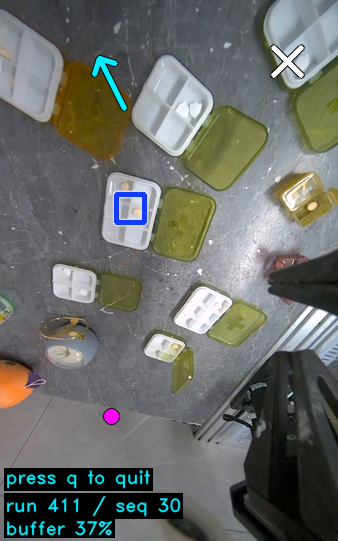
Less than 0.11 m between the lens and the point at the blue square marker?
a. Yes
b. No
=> b. No
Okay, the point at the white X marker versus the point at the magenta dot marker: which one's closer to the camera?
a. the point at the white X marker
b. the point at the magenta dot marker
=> a. the point at the white X marker
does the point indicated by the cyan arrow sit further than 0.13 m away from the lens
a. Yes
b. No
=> a. Yes
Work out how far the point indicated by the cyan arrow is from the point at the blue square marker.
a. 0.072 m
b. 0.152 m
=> b. 0.152 m
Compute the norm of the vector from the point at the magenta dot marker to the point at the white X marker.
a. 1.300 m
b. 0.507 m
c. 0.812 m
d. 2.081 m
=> c. 0.812 m
